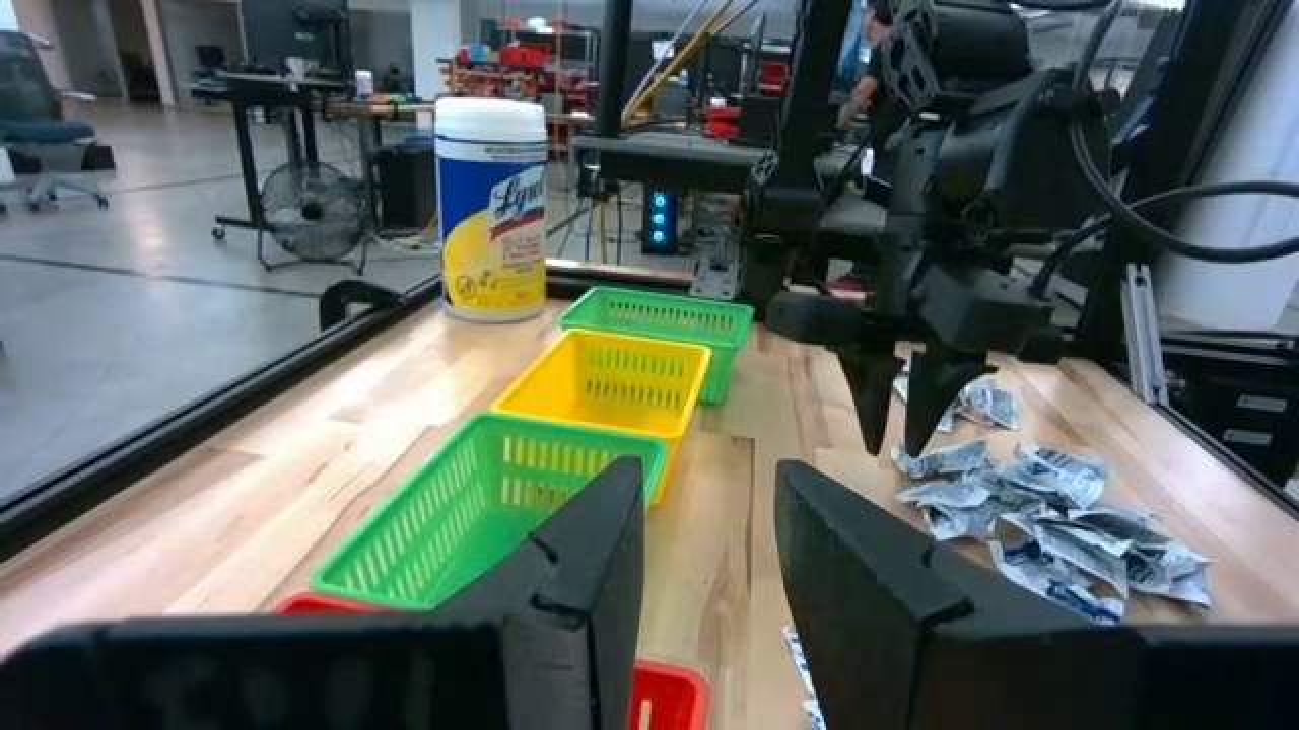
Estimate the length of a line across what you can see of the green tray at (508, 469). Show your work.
Actual span ~ 16.5 cm
Edge pixels: (311, 582), (615, 433)
Span in pixels = sqrt((615 - 311)**2 + (582 - 433)**2) = 339 px
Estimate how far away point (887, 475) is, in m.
0.46
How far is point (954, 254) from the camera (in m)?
0.37
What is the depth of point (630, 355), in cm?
50.3
